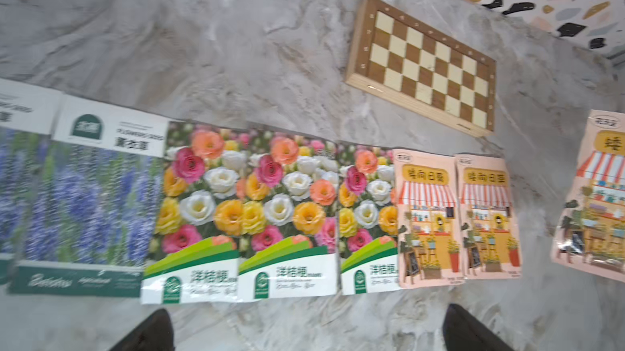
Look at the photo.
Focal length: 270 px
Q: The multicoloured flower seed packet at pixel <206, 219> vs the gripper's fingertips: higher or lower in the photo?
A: Higher
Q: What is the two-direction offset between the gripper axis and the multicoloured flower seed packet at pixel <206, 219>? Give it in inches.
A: 4.3in left / 3.4in down
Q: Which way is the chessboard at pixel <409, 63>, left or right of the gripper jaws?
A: Right
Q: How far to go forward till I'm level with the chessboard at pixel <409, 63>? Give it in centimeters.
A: 33.9cm
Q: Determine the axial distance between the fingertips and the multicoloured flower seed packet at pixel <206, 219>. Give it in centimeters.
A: 16.9cm
